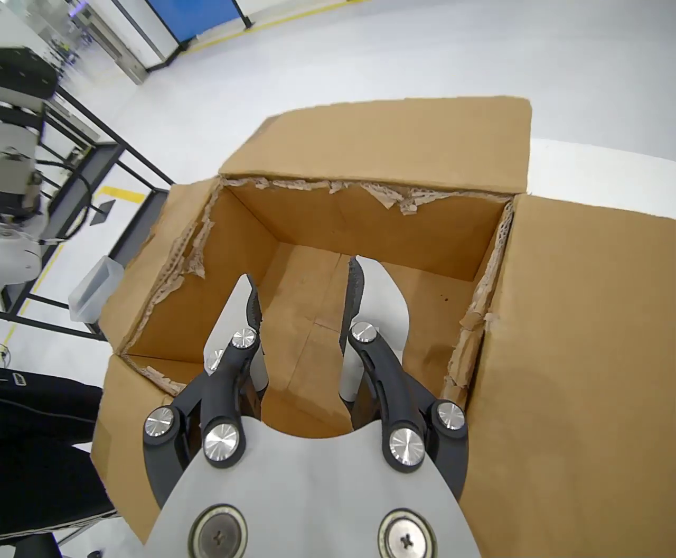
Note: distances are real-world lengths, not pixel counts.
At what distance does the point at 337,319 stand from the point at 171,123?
9.536ft

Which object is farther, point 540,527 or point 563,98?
point 563,98

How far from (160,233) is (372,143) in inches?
10.57

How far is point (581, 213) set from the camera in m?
0.14

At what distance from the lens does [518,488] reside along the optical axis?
0.374ft

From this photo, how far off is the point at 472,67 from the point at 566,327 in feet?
5.99

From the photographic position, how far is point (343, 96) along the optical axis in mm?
1655

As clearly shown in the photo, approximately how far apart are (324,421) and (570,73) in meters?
1.83

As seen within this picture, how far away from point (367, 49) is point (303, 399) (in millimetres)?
2321

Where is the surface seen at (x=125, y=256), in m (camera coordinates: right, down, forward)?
(-0.879, -0.076, 1.164)

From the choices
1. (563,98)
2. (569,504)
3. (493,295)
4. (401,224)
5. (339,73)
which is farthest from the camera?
(339,73)

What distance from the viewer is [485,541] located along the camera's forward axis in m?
0.11

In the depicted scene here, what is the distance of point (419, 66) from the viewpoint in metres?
1.49

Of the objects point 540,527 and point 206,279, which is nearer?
point 540,527

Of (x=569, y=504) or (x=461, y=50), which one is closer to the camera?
(x=569, y=504)

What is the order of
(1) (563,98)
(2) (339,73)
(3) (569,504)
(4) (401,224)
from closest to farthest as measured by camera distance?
(3) (569,504), (4) (401,224), (1) (563,98), (2) (339,73)

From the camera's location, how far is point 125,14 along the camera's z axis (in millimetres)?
2688

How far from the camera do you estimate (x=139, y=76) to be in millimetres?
3279

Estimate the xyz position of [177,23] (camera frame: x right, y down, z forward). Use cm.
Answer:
(-173.8, -311.1, 296.9)

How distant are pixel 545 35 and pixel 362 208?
198.2 centimetres

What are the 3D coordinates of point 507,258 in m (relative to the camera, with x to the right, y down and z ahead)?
(0.119, -0.010, 0.155)

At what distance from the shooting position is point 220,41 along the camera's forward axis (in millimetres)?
2901

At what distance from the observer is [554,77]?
1.09m
